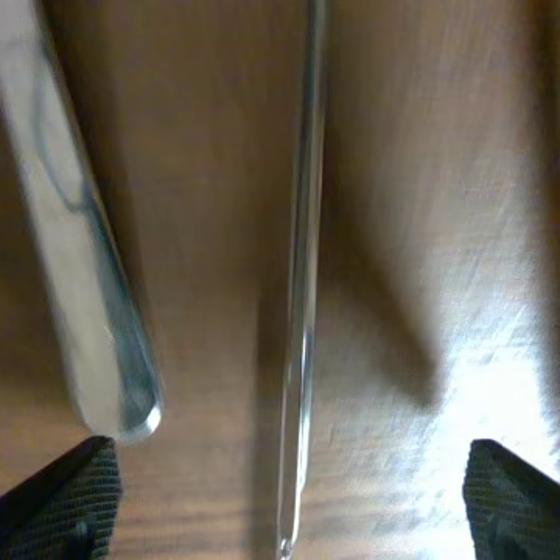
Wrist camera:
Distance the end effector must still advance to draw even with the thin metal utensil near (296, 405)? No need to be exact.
about 2 centimetres

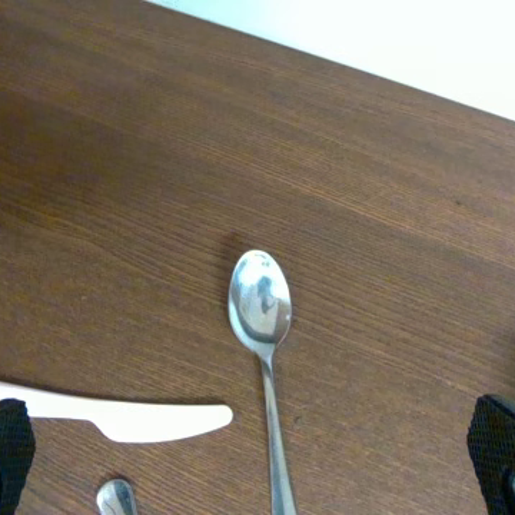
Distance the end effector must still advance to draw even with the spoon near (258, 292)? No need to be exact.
about 19 centimetres

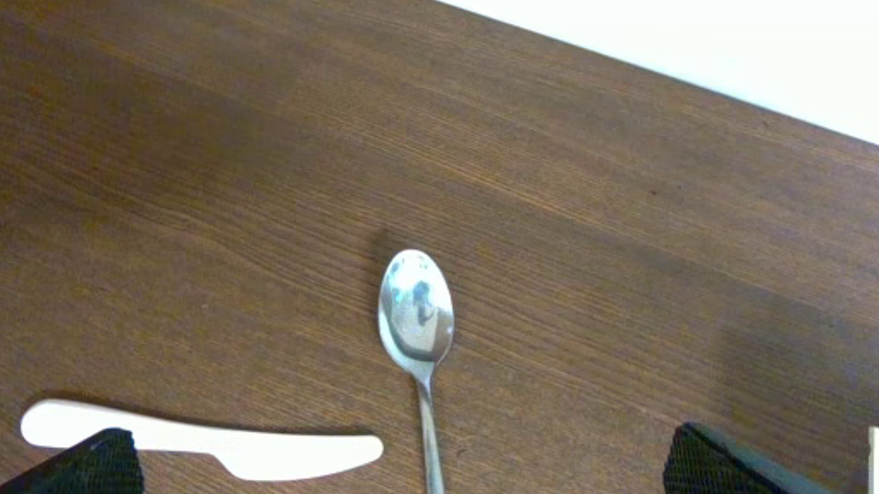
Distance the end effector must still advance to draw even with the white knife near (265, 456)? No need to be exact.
about 13 centimetres

